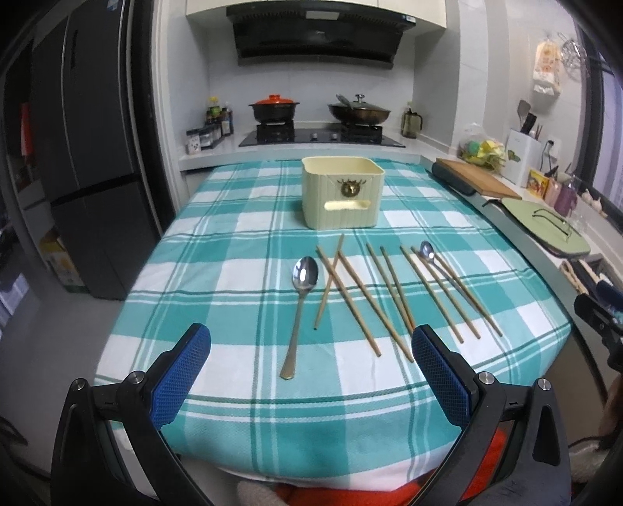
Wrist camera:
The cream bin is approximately 16.4 centimeters in width.
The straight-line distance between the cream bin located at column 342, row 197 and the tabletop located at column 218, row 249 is 26.3 centimeters.
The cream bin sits 45.9 centimeters from the camera.
